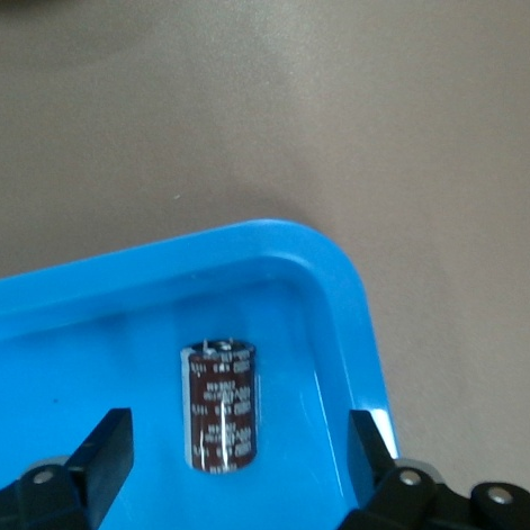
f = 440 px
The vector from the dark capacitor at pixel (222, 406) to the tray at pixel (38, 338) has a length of 9 cm.
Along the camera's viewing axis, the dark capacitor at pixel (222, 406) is 17 cm out.
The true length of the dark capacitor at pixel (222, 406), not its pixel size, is 5 cm.
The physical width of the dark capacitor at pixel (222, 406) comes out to 3 cm.
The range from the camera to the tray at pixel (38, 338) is 19 cm.
